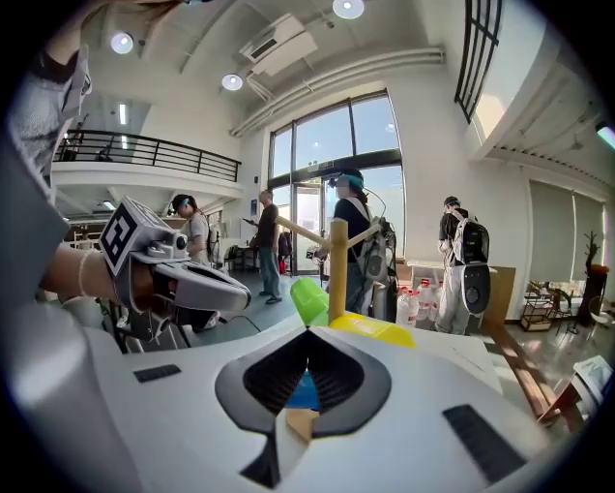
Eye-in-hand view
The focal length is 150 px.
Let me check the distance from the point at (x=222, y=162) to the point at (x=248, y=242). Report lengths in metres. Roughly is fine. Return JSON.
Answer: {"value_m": 2.7}
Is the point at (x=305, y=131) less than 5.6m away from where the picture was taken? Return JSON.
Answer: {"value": true}
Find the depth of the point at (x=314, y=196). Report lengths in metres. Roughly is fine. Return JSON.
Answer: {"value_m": 3.3}
